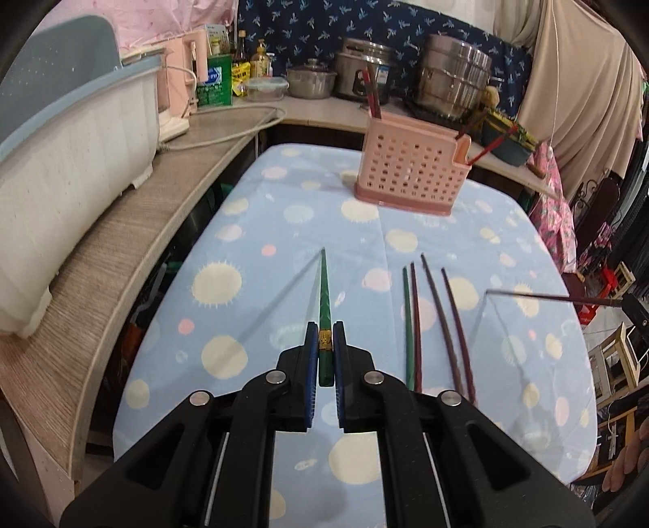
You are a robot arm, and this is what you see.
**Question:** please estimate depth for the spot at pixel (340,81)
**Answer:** 0.752 m

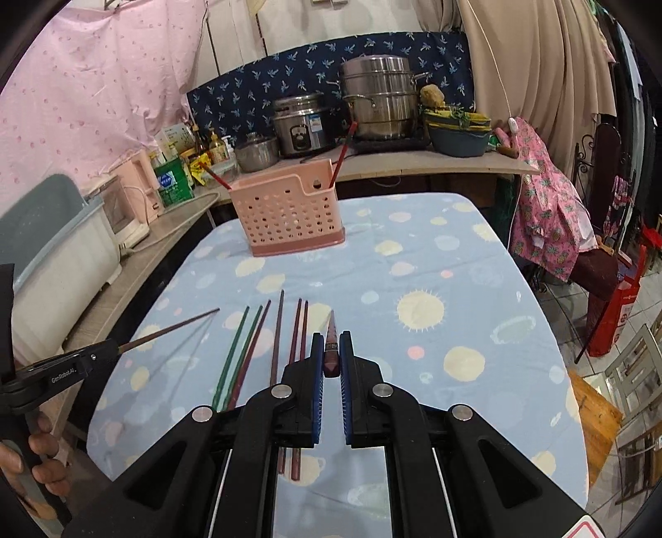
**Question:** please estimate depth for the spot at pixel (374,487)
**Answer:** 0.167 m

